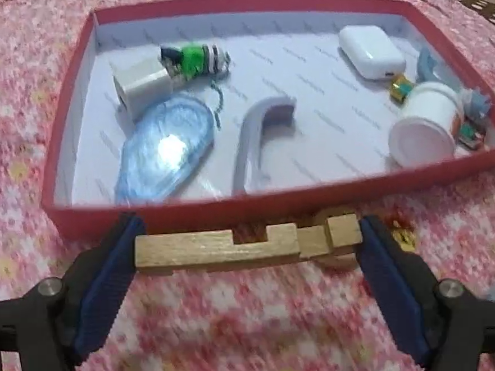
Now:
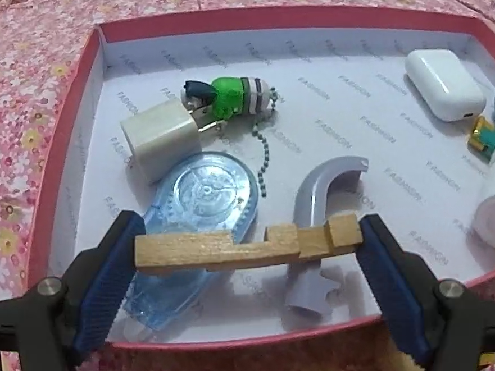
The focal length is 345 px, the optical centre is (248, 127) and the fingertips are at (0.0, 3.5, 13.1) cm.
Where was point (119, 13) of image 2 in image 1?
[106, 5]
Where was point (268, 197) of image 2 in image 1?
[222, 129]
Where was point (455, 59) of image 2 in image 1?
[382, 33]
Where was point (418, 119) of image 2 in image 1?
[346, 77]
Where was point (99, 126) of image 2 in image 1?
[93, 84]
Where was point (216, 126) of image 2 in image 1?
[183, 80]
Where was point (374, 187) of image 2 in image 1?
[305, 123]
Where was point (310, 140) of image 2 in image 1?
[256, 91]
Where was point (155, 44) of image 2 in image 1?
[137, 25]
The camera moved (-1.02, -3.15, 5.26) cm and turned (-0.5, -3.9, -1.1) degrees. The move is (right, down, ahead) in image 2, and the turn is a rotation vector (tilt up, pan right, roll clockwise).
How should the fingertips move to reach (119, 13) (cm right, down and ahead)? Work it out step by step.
In image 1: (106, 5)
Lens distortion: too large to triangulate
Depth by eye ≈ 28.6 cm
Right of the camera ≈ -11.7 cm
Down from the camera ≈ -10.3 cm
Offset = (right, down, depth) - fingertips = (-11.7, -10.3, 28.6) - (0.0, 3.5, 13.1) = (-11.7, -13.8, 15.5) cm
Would closing now pinch that exact spot? no
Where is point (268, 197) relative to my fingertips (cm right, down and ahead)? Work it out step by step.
In image 1: (222, 129)
Lens distortion: small
With the camera's turn undone = (222, 129) rotated by (0.5, 3.9, 1.1) degrees = (246, 126)
Parallax in y = 126 - 197 = -71 px
Pixels from centre = 126 - 127 = -1 px
Depth = (focal length · move down - pixels from centre · move ahead) / parallax = (345 · (-3.15) - (-1) · 5.26) / (-71) = (-1086.75 - (-5.26)) / (-71) = -1081.49 / (-71) = 15.2 cm
Right of the camera = (x - centre x) · depth / focal length = (268 - 248) · 15.2 / 345 = 0.9 cm
Down from the camera = (y - centre y) · depth / focal length = (197 - 127) · 15.2 / 345 = 3.1 cm
Offset = (right, down, depth) - fingertips = (0.9, 3.1, 15.2) - (0.0, 3.5, 13.1) = (0.9, -0.4, 2.1) cm
Would closing now pinch that exact spot? no
